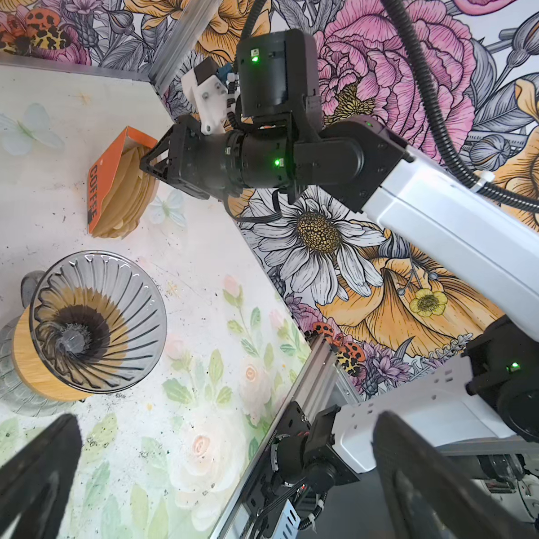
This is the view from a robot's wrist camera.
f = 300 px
- In which lateral direction, left or right, does the dripper at (97,317) sit relative to the gripper?
- That's left.
- Along the approach direction, how far must the gripper still advance to reach the dripper at (97,317)? A rough figure will do.
- It's 180 mm.
